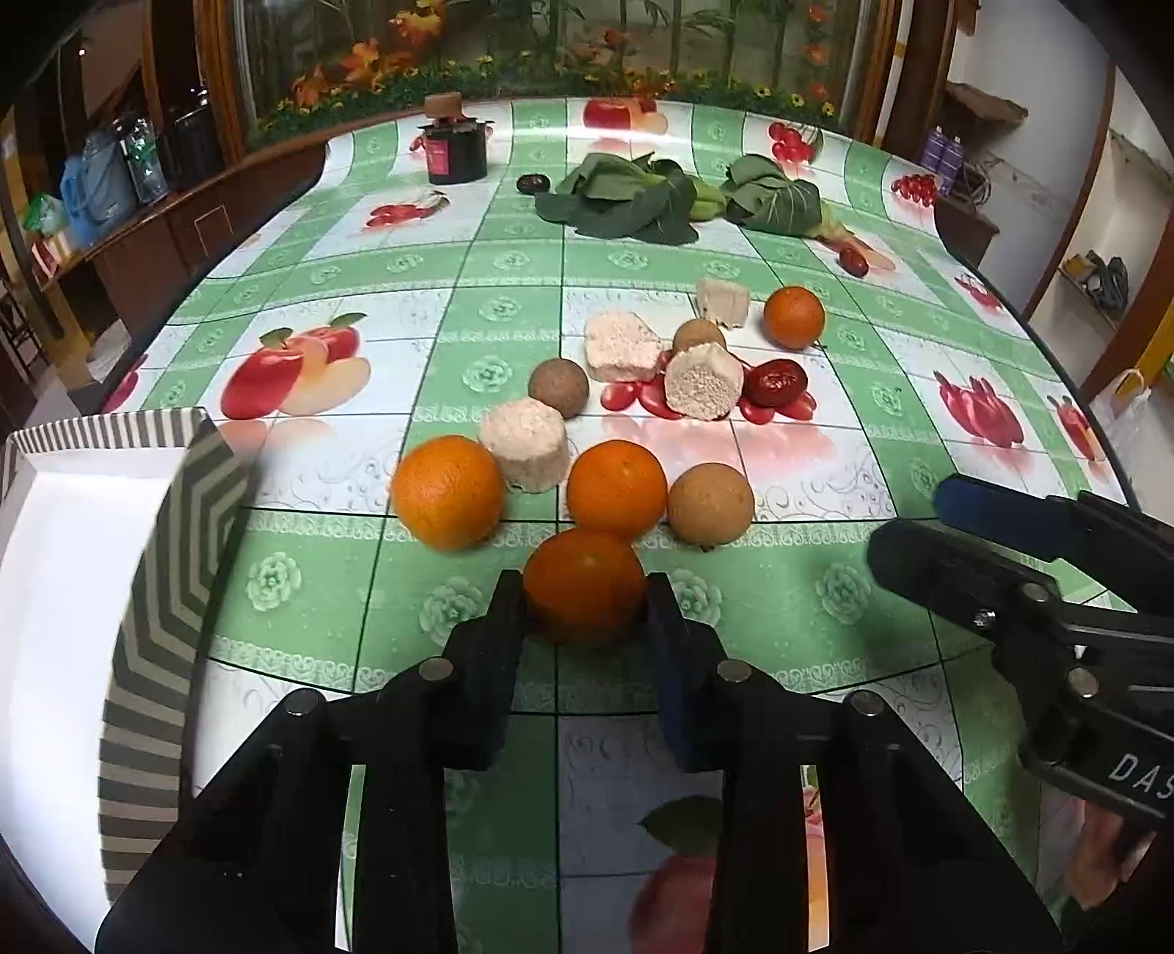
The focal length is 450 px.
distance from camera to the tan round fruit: 12.9 cm.
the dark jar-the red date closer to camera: The red date.
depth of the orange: 10.4 cm.
